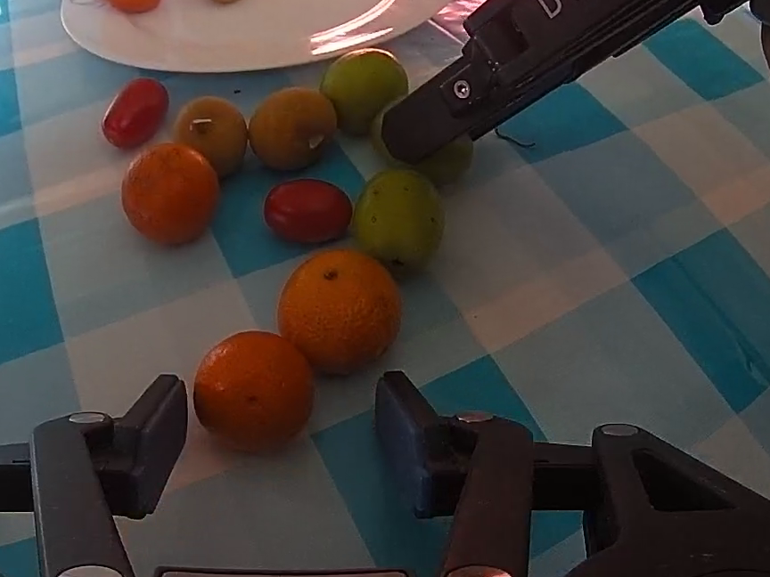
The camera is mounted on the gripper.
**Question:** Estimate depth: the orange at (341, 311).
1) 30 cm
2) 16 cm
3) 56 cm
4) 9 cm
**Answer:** 2) 16 cm

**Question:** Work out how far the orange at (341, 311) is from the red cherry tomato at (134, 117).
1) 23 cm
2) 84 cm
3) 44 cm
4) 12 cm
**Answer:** 4) 12 cm

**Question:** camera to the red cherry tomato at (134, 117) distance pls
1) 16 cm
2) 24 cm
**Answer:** 2) 24 cm

